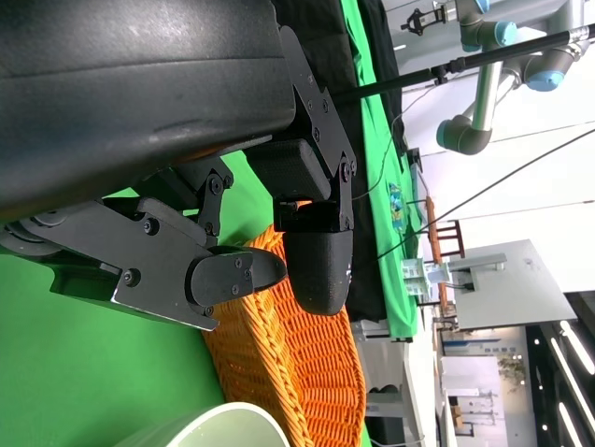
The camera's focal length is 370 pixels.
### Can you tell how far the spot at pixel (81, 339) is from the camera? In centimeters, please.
23.2 cm from the camera.

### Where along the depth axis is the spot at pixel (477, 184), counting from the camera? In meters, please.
Estimated at 1.851 m.

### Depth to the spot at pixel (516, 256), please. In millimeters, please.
Maybe 1446 mm.

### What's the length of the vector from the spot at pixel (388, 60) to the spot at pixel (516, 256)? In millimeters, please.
Just about 940 mm.

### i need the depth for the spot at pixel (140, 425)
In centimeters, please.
Somewhere near 26.0 cm.

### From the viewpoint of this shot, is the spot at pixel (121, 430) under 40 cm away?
Yes.

